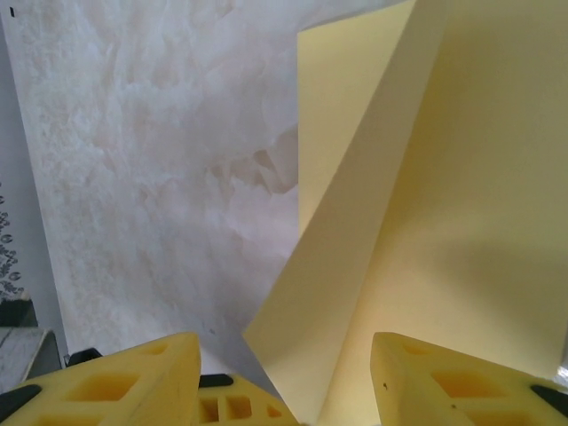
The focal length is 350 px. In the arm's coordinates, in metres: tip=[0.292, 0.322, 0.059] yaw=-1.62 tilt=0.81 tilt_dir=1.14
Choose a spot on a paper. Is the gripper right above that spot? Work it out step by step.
Paper: pixel (426, 222)
Spot straight below the gripper: (379, 295)
Offset right in the image ≈ 0.016 m
Offset up in the image ≈ 0.030 m
Image right, in the arm's axes = (cos(yaw), sin(yaw)) = (cos(-1.62), sin(-1.62)) = (-0.049, -0.999)
Image up, in the arm's axes = (-sin(yaw), cos(yaw)) = (0.999, -0.049)
Move = offset right × image right + offset up × image up = 0.016 × (-0.049, -0.999) + 0.030 × (0.999, -0.049) = (0.029, -0.017) m
New position = tip + move = (0.292, 0.322) + (0.029, -0.017) = (0.321, 0.305) m
Distance to move = √(0.029² + (-0.017)²) = 0.034 m
Lined up (within 0.02 m)? 0.034 ≥ 0.02, so no
